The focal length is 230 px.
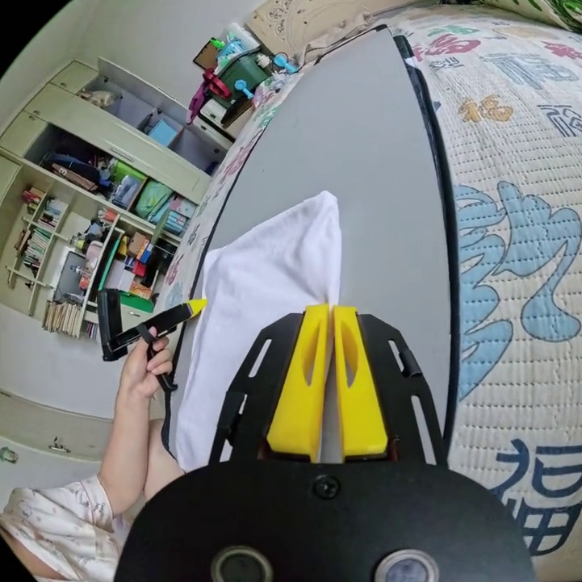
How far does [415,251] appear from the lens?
173 millimetres

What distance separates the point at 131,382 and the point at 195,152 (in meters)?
3.46

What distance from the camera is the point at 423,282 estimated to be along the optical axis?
0.523 feet

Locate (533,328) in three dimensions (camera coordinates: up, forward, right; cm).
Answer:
(-2.2, 9.7, 16.9)

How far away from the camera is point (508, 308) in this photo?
116mm

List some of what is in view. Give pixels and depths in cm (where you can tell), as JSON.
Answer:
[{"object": "grey board", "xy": [370, 162], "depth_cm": 25.1}, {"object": "white short sleeve shirt", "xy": [264, 298]}]

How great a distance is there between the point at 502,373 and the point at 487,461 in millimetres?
66

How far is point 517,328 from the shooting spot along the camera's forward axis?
0.11 meters

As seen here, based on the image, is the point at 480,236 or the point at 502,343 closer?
the point at 502,343

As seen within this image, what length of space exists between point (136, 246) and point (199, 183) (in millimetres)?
1123

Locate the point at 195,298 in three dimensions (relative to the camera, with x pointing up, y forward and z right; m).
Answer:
(-0.013, 0.502, -0.219)

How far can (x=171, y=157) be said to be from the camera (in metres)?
2.44

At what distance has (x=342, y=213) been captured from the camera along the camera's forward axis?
0.826ft

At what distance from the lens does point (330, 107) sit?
409mm

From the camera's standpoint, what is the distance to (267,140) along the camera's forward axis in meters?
0.61

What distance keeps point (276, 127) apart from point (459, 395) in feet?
2.63

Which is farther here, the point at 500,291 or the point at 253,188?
the point at 253,188

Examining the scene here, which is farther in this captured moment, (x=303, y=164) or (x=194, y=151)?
(x=194, y=151)
